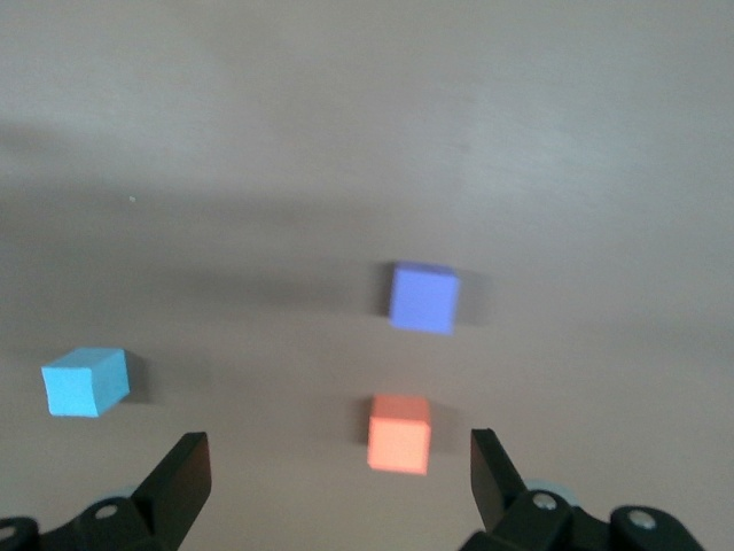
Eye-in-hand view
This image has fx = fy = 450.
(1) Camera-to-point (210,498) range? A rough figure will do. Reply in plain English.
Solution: Measured from the camera, point (210,498) is 0.60 meters away.
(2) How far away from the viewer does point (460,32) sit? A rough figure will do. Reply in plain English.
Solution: The range from the camera to point (460,32) is 0.44 meters.
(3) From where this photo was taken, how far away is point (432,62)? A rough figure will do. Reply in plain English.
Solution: The camera sees point (432,62) at a depth of 0.45 meters.
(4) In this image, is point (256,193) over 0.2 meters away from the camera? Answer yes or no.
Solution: Yes.
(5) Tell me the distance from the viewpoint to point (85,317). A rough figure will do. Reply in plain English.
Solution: The depth at point (85,317) is 0.55 meters.
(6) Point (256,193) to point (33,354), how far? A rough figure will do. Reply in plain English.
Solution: Measured in 3D, the distance from point (256,193) to point (33,354) is 0.37 meters.
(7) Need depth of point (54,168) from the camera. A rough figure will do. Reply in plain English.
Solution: Looking through the camera, point (54,168) is about 0.51 meters away.
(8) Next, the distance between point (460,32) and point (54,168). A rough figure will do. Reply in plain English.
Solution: The actual distance between point (460,32) and point (54,168) is close to 0.48 meters.
